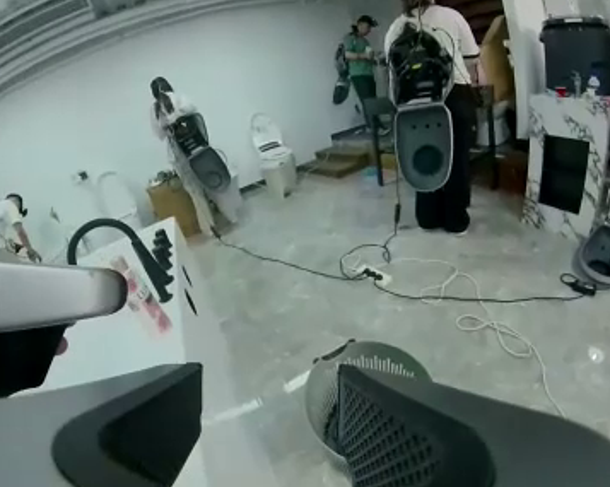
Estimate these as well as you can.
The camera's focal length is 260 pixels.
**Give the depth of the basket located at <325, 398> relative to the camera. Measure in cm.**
70 centimeters

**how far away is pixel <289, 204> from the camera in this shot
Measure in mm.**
2689 millimeters

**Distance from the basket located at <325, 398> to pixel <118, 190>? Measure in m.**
3.08 meters

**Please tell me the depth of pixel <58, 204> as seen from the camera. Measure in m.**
2.29 meters

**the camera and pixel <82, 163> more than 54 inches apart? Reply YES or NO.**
YES

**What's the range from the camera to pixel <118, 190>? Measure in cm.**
252 centimeters

